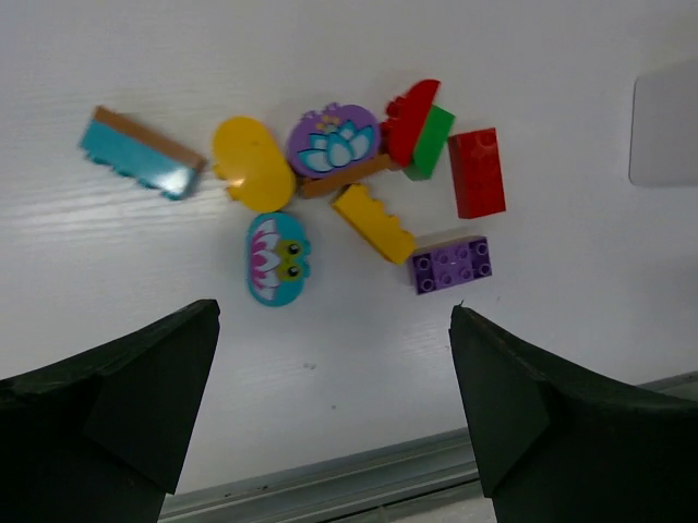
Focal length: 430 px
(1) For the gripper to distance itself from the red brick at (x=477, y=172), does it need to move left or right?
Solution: left
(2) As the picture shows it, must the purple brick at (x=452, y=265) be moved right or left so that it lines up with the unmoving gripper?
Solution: left
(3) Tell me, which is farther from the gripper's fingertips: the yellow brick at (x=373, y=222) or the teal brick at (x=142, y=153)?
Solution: teal brick
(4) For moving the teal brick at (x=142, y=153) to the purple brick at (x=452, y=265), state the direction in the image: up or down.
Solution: down
